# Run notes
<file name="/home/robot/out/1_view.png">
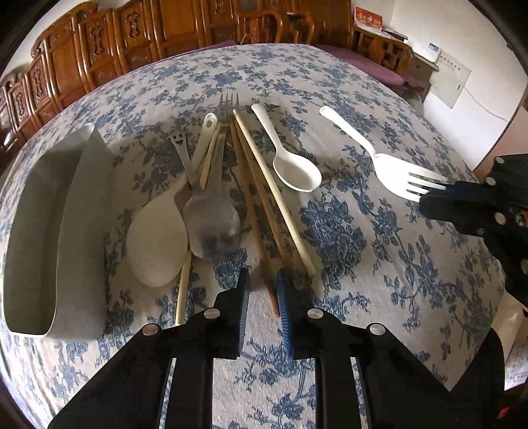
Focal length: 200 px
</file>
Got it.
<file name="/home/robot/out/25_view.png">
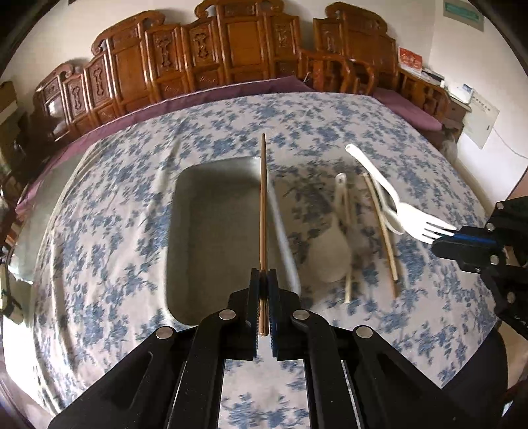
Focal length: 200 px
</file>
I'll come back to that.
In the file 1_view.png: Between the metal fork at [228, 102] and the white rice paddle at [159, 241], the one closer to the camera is the white rice paddle.
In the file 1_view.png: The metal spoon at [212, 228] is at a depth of 14 cm.
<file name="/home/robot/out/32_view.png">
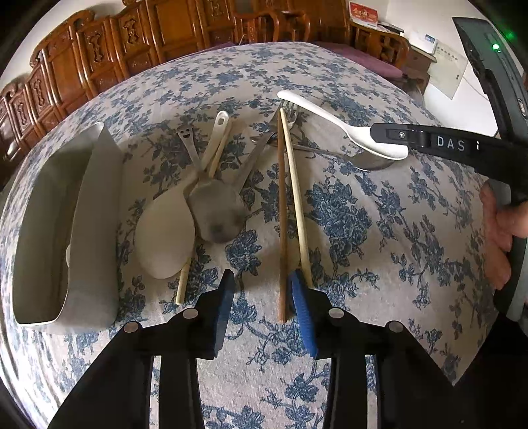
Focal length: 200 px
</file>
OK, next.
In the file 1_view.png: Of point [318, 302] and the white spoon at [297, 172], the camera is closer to point [318, 302].
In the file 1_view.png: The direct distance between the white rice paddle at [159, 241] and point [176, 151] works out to 11 cm.
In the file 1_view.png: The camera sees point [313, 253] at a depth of 14 cm.
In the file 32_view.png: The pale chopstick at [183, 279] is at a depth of 13 cm.
